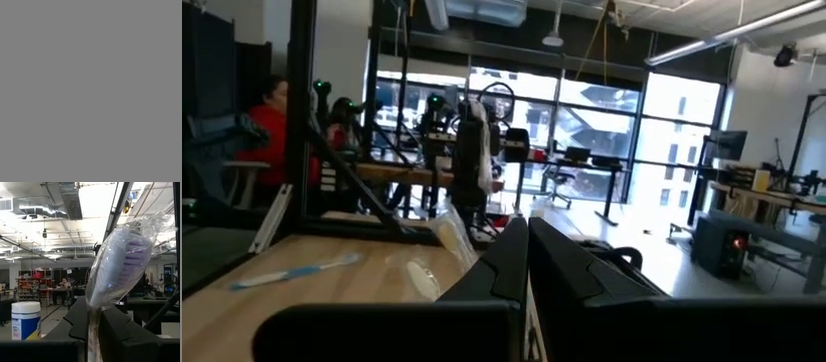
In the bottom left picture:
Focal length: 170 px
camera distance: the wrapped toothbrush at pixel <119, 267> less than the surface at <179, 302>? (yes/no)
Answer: Yes.
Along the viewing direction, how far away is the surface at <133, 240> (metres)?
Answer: About 0.081 m.
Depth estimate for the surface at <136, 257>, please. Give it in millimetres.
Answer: About 83 mm.
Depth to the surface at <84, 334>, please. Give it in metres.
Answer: About 0.062 m.
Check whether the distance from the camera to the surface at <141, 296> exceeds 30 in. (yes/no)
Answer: Yes.
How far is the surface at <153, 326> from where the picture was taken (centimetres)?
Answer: About 81.0 cm.
